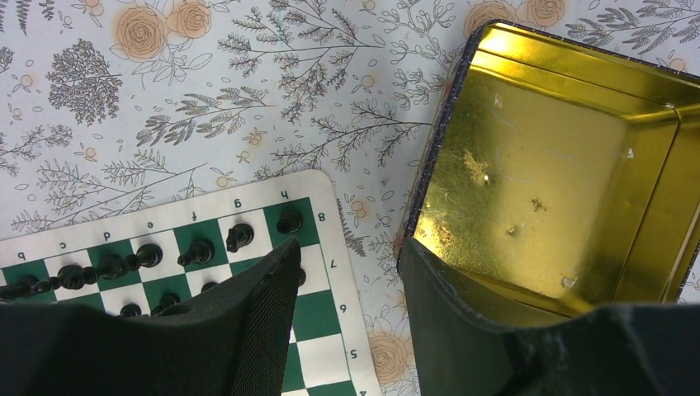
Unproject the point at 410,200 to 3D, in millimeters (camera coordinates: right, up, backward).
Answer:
(42, 1, -264)

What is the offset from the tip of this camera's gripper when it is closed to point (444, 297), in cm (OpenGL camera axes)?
(2.2, -0.4, 6.5)

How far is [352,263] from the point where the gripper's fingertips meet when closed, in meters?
0.132

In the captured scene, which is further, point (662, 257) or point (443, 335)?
point (662, 257)

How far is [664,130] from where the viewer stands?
0.255m

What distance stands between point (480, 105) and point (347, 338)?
8.06 inches

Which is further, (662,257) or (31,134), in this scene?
(31,134)

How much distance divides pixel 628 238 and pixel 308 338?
255 millimetres

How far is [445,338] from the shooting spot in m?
0.079

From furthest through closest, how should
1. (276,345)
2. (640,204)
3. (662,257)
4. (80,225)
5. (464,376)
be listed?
(80,225) > (640,204) > (662,257) > (276,345) > (464,376)

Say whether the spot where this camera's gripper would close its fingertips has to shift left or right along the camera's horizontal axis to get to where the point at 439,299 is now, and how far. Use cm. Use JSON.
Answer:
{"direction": "right", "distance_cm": 2.1}

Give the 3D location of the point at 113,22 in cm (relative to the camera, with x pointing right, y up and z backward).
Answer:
(-18.2, 13.6, -26.8)

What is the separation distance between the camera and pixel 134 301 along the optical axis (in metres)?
0.287

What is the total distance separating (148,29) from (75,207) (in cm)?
15.2

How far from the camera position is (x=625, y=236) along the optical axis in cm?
26.4

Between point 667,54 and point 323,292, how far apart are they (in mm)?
308

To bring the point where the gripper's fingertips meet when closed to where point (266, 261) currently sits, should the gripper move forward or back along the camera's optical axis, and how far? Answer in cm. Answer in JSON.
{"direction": "back", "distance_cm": 3.7}

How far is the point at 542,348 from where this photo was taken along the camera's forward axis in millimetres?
45

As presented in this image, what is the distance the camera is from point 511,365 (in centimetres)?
5.1

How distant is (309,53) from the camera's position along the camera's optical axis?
0.265 m

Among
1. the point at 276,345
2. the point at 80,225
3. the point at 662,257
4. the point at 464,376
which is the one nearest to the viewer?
the point at 464,376

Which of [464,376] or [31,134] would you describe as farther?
[31,134]

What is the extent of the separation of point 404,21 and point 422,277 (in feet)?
0.720

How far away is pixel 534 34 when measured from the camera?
8.21 inches

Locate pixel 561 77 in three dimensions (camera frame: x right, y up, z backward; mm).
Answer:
(149, 89, -253)

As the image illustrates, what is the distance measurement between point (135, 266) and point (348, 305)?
16.0cm

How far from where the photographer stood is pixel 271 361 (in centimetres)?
9.8
